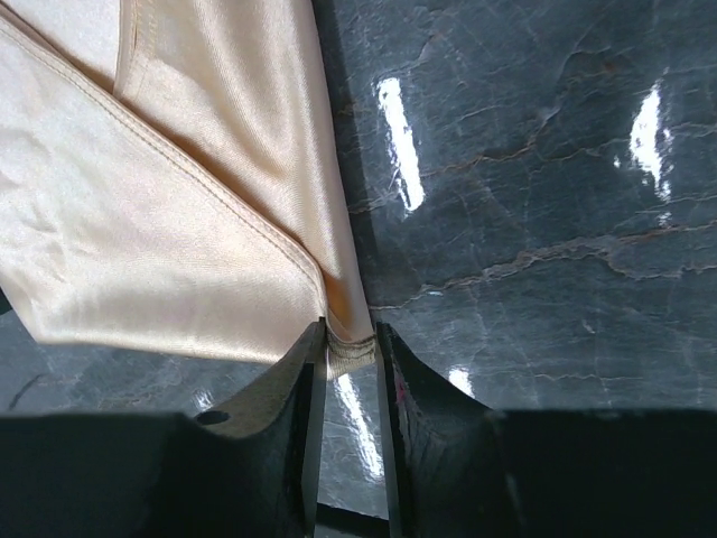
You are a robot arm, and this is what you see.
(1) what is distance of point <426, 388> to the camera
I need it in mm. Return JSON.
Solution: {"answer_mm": 89}
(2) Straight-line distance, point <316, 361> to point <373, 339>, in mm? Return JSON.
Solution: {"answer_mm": 47}
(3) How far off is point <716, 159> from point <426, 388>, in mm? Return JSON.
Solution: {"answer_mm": 91}
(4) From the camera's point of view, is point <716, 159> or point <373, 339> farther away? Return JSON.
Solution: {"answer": "point <373, 339>"}
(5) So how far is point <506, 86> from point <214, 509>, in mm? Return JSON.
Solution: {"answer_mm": 117}
